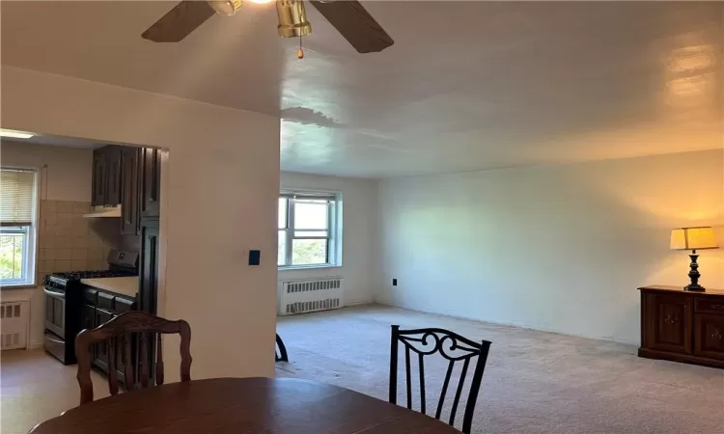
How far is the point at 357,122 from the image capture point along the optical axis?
12.9 feet

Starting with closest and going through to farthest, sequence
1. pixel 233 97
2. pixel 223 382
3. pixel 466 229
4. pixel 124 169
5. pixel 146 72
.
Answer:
pixel 223 382 → pixel 146 72 → pixel 233 97 → pixel 124 169 → pixel 466 229

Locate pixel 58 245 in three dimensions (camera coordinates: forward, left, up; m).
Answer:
(5.49, 3.34, -0.31)

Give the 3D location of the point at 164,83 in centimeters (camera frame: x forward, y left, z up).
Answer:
(288, 114, 77)

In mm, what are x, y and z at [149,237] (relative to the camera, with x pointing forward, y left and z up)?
(3662, 1561, -152)

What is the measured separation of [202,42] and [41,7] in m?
0.61

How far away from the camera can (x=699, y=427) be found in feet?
10.9

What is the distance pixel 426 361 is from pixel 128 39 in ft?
12.7

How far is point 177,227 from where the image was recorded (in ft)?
10.5

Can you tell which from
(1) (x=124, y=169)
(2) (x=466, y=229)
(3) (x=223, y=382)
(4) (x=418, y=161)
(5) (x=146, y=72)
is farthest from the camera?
(2) (x=466, y=229)

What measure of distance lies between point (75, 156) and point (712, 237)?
6792mm

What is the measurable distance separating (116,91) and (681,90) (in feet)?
11.2

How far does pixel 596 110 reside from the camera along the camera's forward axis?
354cm

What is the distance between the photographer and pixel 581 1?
1.86 meters

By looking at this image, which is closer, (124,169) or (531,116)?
(531,116)

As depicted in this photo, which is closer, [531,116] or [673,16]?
[673,16]

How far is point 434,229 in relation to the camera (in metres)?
7.87

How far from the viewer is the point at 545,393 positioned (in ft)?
13.1

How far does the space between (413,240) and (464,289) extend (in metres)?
1.25

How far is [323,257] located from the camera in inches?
325

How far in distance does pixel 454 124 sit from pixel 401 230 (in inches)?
178

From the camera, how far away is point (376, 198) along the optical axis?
29.0 ft
